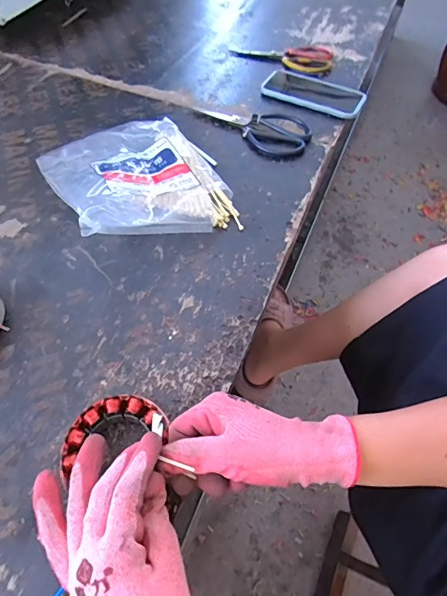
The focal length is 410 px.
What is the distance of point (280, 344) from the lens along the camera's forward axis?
0.718 metres

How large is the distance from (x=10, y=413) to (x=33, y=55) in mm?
662

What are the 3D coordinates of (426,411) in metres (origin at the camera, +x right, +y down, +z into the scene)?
(0.162, 0.089, 0.339)

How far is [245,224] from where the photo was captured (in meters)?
0.510

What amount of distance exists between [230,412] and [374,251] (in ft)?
3.285

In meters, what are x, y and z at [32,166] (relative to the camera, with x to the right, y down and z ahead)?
(-0.270, -0.186, 0.561)

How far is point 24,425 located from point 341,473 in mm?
268

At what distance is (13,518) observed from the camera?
13.24 inches

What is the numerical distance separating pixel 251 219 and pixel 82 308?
22.9 cm

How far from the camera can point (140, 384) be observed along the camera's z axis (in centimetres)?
39.7

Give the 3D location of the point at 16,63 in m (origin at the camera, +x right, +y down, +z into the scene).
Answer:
(-0.373, -0.423, 0.697)

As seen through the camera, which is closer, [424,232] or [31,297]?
[31,297]

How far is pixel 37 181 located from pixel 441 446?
1.782 feet

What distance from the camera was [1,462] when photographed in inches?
14.03

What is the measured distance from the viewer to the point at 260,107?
2.136 ft

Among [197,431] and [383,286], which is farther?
[383,286]

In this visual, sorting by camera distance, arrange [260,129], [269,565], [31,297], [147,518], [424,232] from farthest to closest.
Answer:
1. [424,232]
2. [269,565]
3. [260,129]
4. [31,297]
5. [147,518]

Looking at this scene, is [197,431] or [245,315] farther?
[245,315]

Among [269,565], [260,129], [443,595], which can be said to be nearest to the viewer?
[443,595]

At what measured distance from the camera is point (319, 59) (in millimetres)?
728

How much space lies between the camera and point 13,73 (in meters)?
0.683

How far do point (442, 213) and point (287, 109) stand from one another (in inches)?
34.02

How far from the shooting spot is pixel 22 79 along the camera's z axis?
2.217 feet
